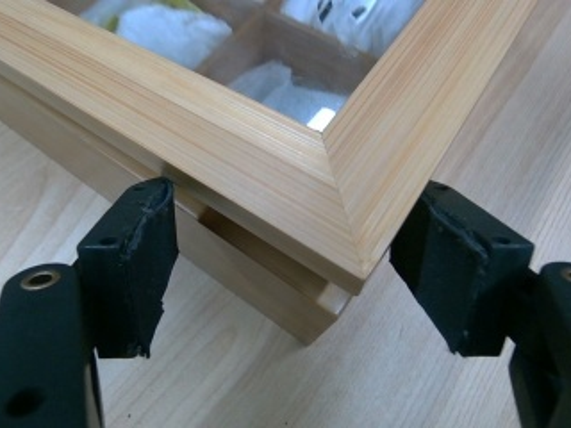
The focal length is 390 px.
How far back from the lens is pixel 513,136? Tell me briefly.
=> I'd estimate 21.3 cm.
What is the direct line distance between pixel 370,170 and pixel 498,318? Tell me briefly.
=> About 3.9 cm.
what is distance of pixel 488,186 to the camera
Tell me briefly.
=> Close to 20.0 cm.
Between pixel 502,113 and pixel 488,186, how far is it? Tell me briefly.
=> roughly 4.9 cm
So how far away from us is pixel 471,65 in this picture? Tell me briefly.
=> I'd say 9.5 cm.
